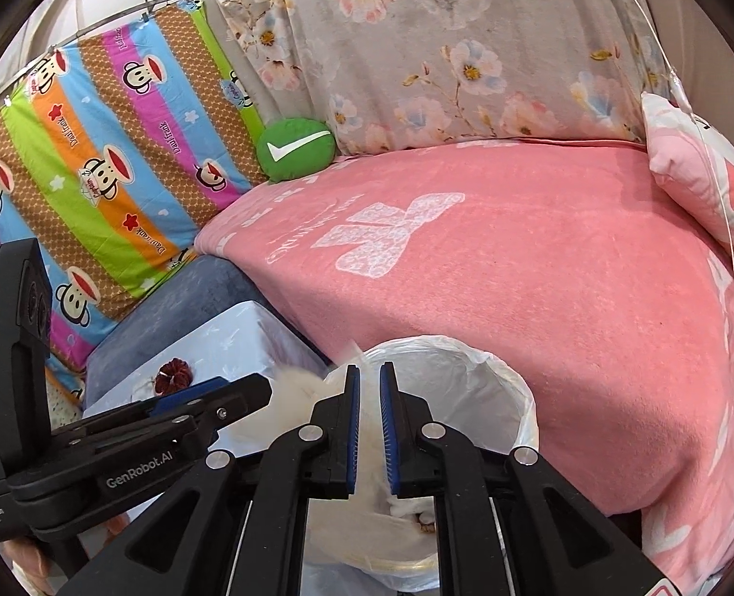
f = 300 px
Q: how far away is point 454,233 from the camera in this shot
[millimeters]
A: about 436 mm
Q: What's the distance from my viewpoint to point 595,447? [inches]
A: about 8.5 in
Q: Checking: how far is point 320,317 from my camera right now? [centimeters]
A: about 53.6 cm
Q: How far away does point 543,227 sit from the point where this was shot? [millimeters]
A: about 369 mm
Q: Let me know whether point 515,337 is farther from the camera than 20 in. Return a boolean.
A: false
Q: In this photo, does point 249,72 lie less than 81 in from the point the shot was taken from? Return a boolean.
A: true
